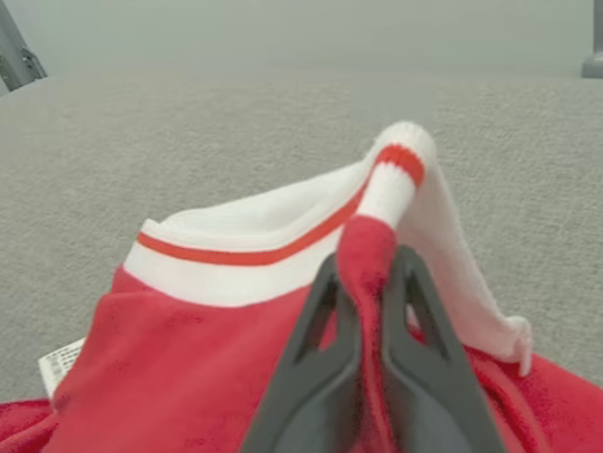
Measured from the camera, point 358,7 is 30.2 in away.
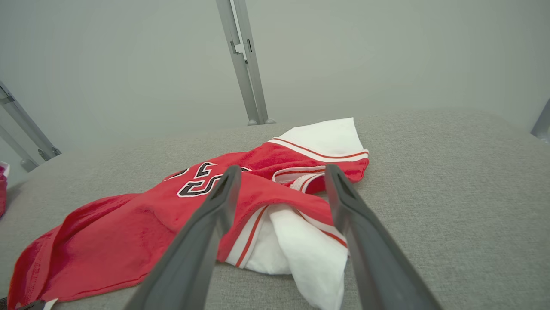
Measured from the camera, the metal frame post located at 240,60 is 26.3 in away.
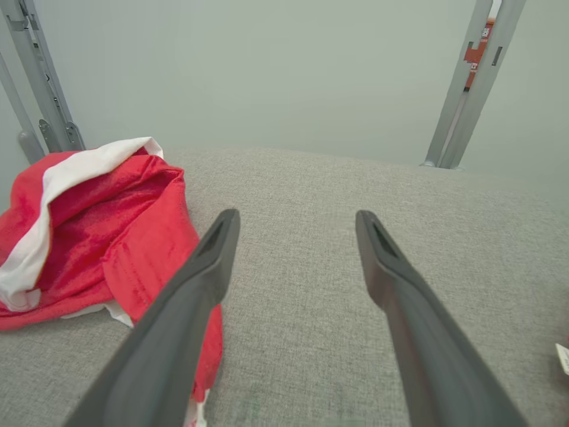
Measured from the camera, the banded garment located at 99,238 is 8.3 in away.
